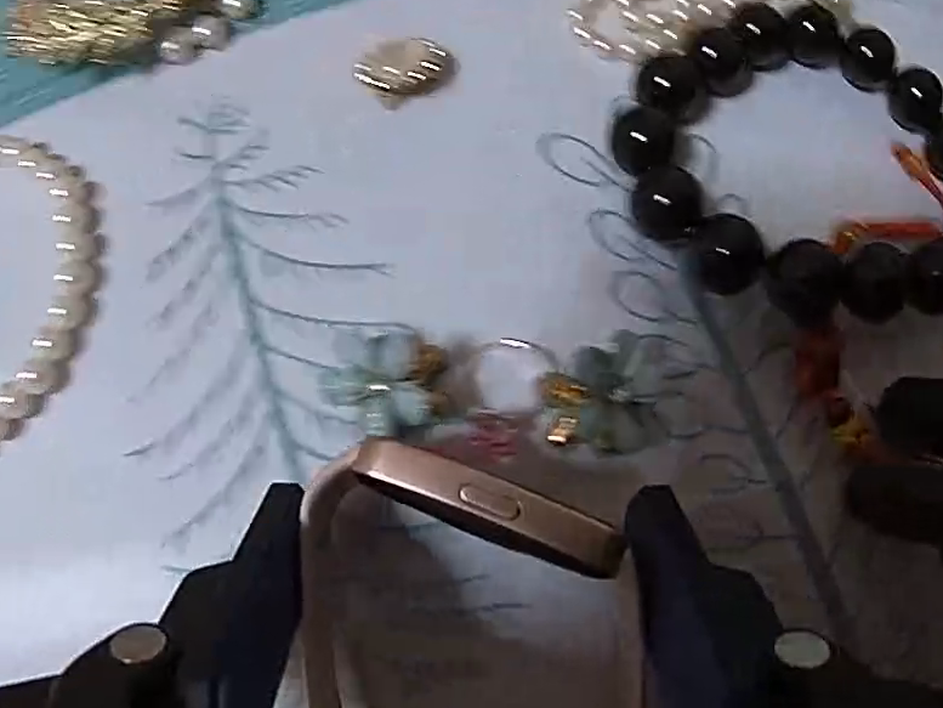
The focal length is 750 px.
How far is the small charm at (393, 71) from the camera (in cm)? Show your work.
Physical span: about 2.3 cm
Edge pixels: (357, 82), (452, 54)
Apparent span = sqrt((452 - 357)^2 + (82 - 54)^2) = 99 px
Depth = focal length * physical span / apparent span = 750 * 2.3 / 99 = 17.4 cm
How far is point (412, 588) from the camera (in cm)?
12.6
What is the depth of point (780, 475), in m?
0.13
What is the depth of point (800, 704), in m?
0.07
